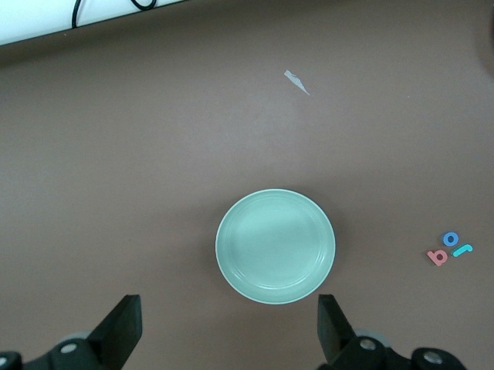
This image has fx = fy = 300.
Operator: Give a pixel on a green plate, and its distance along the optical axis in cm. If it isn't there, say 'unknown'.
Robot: (276, 247), 51.7 centimetres
